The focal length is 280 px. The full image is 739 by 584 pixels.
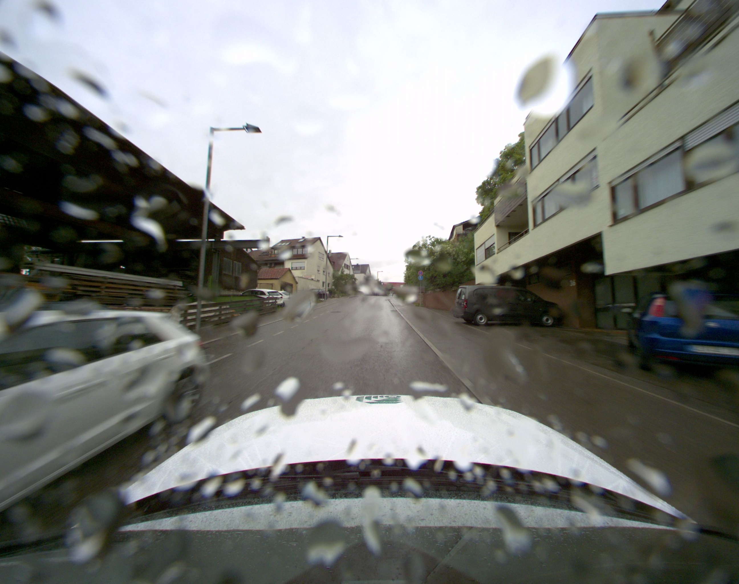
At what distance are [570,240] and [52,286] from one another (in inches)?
818

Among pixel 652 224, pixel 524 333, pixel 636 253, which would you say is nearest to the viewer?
pixel 652 224

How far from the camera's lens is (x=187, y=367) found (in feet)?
11.4

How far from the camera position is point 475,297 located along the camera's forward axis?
12.4 metres

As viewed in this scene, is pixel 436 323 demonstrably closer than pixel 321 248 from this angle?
Yes

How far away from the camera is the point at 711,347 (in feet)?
14.2

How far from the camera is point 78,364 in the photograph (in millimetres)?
2337

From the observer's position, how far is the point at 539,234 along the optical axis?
1184 cm

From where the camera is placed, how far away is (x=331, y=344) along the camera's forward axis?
25.8ft

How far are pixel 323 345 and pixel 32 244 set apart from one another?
25.3 metres

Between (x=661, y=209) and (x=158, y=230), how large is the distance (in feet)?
86.7

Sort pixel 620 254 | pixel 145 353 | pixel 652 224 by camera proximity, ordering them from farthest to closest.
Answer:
pixel 620 254
pixel 652 224
pixel 145 353

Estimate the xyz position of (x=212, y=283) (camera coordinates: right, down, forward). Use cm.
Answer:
(-1126, -45, 1925)

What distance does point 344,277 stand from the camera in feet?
186

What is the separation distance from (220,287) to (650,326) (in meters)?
24.2

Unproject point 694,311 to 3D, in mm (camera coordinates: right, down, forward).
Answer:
(5282, 346, 4565)

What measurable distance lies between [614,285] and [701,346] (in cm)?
770

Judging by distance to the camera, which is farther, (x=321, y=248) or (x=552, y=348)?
(x=321, y=248)

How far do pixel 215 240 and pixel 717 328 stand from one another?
74.5 ft

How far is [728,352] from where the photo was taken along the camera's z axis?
4311 mm

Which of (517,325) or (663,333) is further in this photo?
(517,325)

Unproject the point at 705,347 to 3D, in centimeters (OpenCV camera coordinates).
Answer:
(531, 90, 443)

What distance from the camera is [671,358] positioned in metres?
4.70
